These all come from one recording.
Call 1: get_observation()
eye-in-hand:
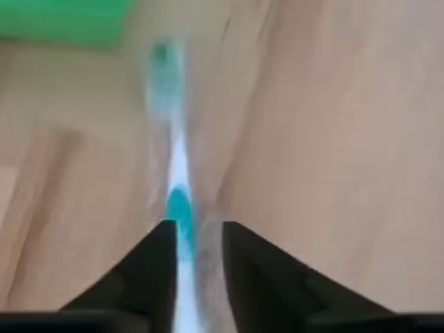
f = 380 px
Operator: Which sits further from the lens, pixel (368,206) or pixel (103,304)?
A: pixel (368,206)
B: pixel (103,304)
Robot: A
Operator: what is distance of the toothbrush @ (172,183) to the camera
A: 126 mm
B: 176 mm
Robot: B
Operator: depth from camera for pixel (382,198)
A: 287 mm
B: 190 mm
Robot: B
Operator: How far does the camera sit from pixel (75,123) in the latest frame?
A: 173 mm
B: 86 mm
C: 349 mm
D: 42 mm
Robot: A
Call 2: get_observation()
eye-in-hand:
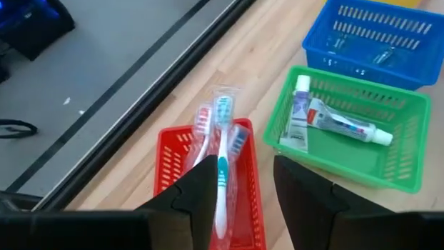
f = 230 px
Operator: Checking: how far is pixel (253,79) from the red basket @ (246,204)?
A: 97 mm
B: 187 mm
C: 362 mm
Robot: B
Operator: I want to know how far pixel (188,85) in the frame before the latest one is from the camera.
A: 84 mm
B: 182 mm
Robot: B
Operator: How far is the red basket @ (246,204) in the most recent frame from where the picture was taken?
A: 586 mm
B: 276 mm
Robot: B
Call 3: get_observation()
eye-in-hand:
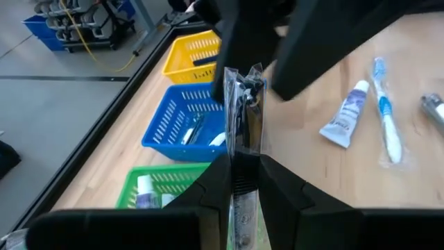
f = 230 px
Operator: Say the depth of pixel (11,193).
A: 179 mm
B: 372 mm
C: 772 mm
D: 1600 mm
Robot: D
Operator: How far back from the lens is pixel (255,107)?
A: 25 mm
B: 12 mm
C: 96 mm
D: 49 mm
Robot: C
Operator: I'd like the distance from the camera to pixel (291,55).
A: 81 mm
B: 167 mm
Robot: A
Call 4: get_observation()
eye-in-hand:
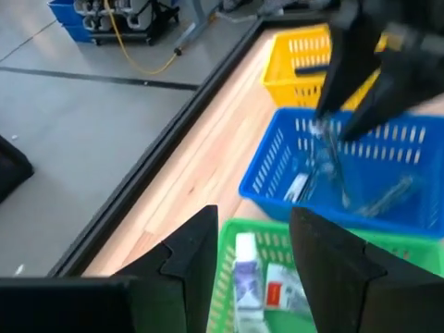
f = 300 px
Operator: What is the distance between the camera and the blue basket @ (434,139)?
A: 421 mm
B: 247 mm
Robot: B
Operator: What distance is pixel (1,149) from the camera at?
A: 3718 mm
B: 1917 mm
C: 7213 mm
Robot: B
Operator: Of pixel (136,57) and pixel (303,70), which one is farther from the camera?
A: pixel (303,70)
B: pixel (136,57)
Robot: B
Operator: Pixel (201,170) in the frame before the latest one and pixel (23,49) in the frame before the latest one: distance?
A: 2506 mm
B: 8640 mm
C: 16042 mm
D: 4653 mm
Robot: D
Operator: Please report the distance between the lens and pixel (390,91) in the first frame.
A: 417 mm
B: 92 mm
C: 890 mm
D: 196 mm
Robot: D
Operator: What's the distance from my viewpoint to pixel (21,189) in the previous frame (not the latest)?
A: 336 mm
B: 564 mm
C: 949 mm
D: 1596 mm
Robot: D
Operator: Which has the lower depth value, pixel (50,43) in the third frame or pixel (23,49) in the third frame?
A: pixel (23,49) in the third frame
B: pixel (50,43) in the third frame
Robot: B
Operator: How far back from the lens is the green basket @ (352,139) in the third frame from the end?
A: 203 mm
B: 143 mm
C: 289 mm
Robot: C
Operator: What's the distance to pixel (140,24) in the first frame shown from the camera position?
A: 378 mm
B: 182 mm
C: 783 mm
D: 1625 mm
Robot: B
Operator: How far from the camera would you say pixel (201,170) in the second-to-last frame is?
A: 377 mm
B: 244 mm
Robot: B
